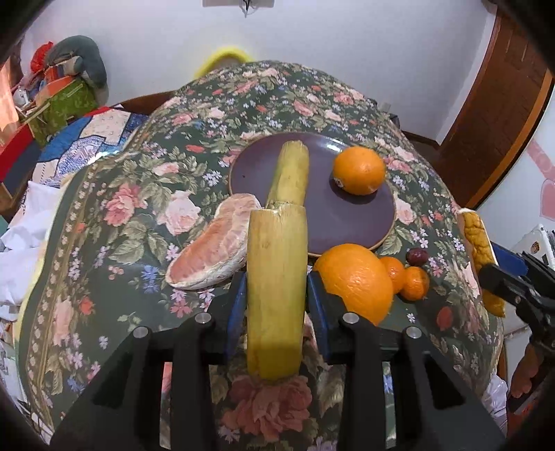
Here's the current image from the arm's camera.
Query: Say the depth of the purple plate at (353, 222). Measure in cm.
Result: I'd say 21.9 centimetres.
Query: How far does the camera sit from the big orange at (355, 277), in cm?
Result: Around 12.1 centimetres.
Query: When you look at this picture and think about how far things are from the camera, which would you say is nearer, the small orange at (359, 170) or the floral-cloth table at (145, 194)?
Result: Should be the floral-cloth table.
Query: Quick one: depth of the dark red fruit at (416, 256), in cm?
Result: Approximately 18.9 centimetres.
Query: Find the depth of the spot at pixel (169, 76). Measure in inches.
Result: 39.5 inches or so.
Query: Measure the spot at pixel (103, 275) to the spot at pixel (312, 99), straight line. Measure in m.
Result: About 0.490 metres.
